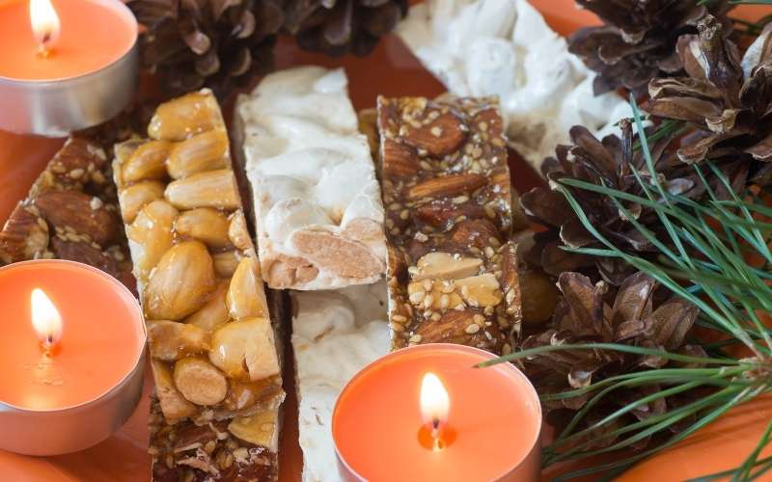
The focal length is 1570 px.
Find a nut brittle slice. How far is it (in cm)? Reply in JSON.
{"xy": [448, 223], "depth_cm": 38.4}
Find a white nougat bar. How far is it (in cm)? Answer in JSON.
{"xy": [311, 182], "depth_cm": 38.8}
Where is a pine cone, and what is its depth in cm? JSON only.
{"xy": [607, 326], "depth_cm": 34.8}
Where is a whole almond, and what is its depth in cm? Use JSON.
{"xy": [151, 236], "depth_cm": 37.9}
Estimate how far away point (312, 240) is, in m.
0.371
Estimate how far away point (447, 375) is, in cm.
34.3
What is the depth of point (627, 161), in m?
0.362
